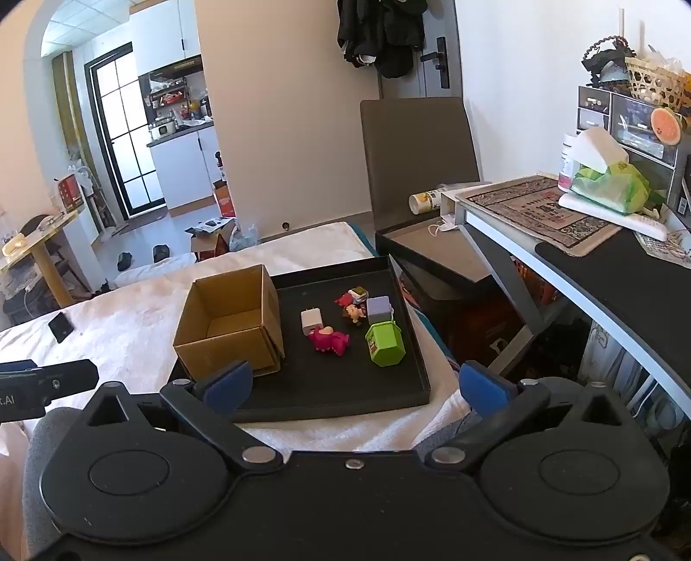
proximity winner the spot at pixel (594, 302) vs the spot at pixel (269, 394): the spot at pixel (594, 302)
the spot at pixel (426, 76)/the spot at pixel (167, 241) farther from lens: the spot at pixel (167, 241)
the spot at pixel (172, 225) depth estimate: 250.2 centimetres
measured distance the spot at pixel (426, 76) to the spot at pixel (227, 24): 103.6 centimetres
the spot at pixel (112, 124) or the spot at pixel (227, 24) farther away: the spot at pixel (112, 124)
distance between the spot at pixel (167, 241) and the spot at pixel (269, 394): 229.8 centimetres
